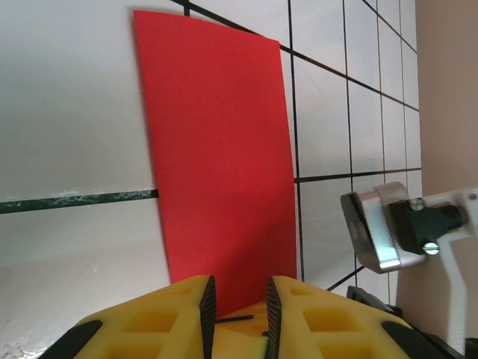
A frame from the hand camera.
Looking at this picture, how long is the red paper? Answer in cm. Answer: 16.9 cm
